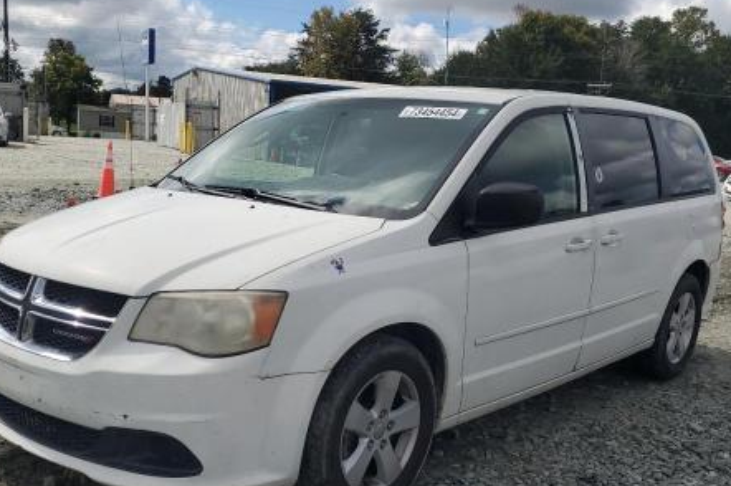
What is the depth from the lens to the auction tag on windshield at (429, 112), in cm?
431.6
